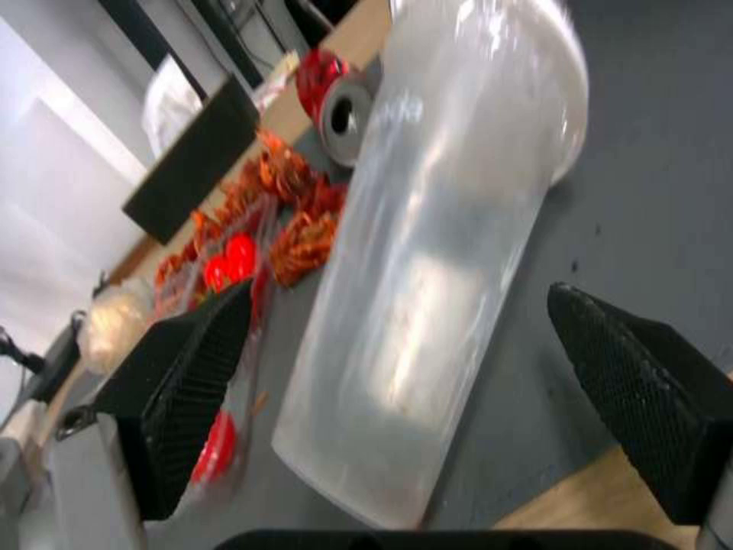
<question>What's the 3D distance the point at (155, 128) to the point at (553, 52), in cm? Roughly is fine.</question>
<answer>approximately 64 cm</answer>
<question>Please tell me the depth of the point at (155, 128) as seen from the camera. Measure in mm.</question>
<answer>approximately 606 mm</answer>
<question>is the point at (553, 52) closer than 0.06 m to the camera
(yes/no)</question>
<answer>no</answer>
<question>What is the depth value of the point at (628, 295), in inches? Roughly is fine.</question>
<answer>approximately 5 in</answer>
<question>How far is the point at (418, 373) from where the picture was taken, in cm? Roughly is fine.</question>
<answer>approximately 13 cm</answer>
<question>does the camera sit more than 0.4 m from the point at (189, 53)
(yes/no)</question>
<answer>yes</answer>
